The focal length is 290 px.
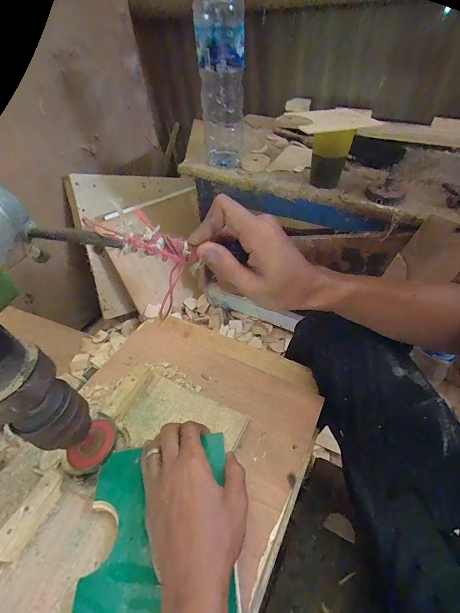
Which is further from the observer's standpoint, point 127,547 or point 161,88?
point 161,88

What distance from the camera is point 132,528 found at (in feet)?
0.96

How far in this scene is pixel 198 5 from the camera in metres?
0.46

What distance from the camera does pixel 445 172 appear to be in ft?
1.80

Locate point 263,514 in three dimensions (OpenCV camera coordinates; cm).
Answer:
(3.5, 20.7, 30.9)

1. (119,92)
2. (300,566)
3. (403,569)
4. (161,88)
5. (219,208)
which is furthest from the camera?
(161,88)

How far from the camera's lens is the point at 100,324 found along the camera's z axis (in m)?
1.06

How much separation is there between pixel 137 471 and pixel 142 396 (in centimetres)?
9.6

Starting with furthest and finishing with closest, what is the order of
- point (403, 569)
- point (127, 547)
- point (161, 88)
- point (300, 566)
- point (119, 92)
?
point (161, 88)
point (119, 92)
point (300, 566)
point (403, 569)
point (127, 547)

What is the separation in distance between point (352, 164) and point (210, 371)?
52.5 cm

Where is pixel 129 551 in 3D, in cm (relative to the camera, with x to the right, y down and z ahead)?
(-8.8, 21.6, 28.2)

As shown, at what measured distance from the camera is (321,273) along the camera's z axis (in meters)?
0.28

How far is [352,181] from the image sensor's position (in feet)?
1.86

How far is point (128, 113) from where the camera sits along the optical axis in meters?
0.92

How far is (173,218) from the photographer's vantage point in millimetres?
919

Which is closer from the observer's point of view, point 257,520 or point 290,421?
point 257,520

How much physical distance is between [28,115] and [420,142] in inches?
36.28

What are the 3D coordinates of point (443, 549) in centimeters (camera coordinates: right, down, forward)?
(21.4, 24.2, 30.3)

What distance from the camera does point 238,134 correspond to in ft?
2.11

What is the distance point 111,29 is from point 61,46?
180mm

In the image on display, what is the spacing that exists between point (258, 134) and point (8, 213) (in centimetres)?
72.2

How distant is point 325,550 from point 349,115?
2.405ft
